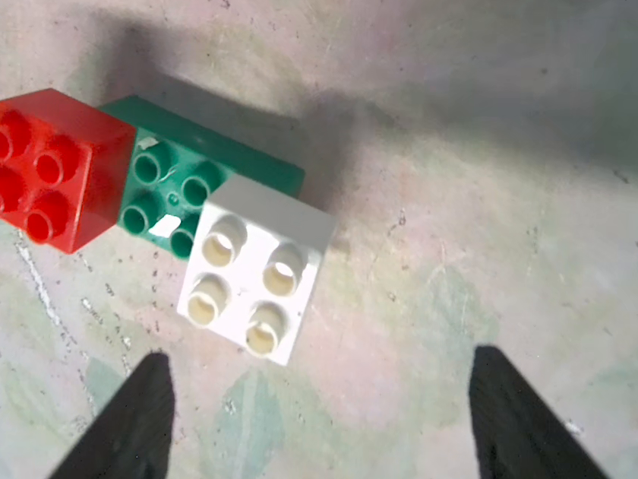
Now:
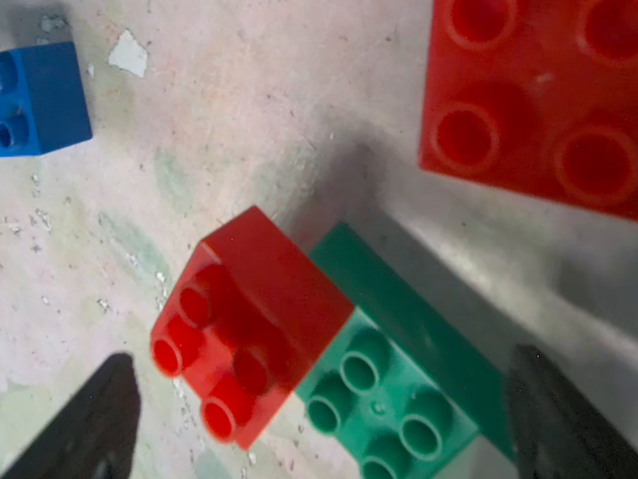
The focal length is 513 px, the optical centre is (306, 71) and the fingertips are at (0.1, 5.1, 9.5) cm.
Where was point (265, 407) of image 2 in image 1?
[80, 217]
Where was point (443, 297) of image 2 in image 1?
[212, 117]
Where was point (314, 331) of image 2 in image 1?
[106, 151]
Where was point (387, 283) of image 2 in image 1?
[168, 119]
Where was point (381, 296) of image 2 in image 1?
[161, 123]
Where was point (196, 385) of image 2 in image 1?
[18, 212]
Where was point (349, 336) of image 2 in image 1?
[139, 153]
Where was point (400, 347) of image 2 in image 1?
[175, 142]
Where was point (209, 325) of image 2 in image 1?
[15, 157]
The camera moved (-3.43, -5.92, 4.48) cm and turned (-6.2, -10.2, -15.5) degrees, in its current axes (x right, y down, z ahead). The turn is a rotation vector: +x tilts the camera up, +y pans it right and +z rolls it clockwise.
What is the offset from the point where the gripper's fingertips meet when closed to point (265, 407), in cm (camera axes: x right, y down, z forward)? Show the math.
In image 1: (80, 217)
Lens distortion: small
Without the rotation = (80, 217) rotated by (6.2, 10.2, 15.5) degrees = (164, 104)
Disparity in y = 104 - 407 = -303 px
Pixels from centre = 104 - 71 = 33 px
Depth = (focal length · move down - pixels from centre · move ahead) / disparity = (513 · (-5.92) - 33 · 4.48) / (-303) = (-3036.96 - 147.84) / (-303) = -3184.8 / (-303) = 10.5 cm
Right of the camera ≈ -0.8 cm
Down from the camera ≈ 6.4 cm
From the fingertips = (right, down, depth) - fingertips = (-0.8, 6.4, 10.5) - (0.1, 5.1, 9.5) = (-0.9, 1.3, 1.0) cm
Would the fingertips close on that exact spot? maybe
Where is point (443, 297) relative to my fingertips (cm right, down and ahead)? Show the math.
In image 1: (212, 117)
Lens distortion: small
Without the rotation = (212, 117) rotated by (6.2, 10.2, 15.5) degrees = (302, 47)
Disparity in y = 47 - 297 = -250 px
Pixels from centre = 47 - 71 = -24 px
Depth = (focal length · move down - pixels from centre · move ahead) / disparity = (513 · (-5.92) - (-24) · 4.48) / (-250) = (-3036.96 - (-107.52)) / (-250) = -2929.44 / (-250) = 11.7 cm
Right of the camera ≈ 3.1 cm
Down from the camera ≈ 4.8 cm
From the fingertips = (right, down, depth) - fingertips = (3.1, 4.8, 11.7) - (0.1, 5.1, 9.5) = (3.0, -0.3, 2.2) cm
Would the fingertips close on that exact spot? no
